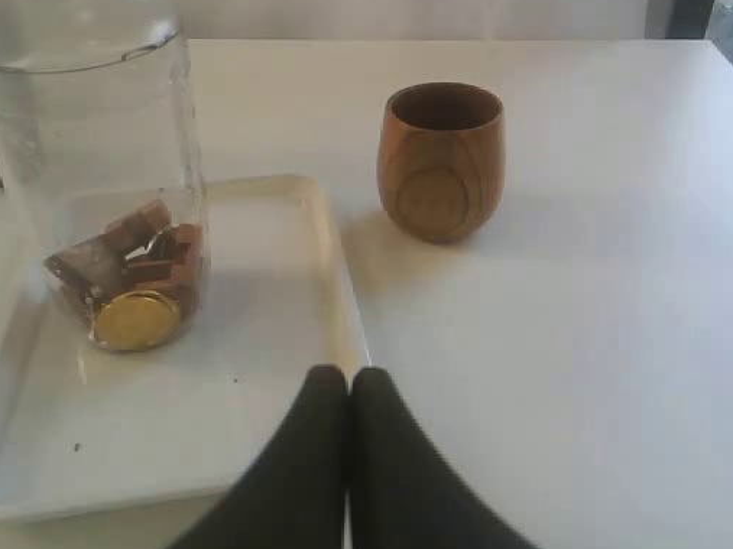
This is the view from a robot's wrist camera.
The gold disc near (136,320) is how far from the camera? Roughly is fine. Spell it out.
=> three hundred fifty-one millimetres
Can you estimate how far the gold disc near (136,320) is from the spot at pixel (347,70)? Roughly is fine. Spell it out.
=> four hundred fourteen millimetres
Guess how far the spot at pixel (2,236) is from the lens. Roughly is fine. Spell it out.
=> four hundred sixty millimetres
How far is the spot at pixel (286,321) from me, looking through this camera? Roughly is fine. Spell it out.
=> three hundred ninety-one millimetres
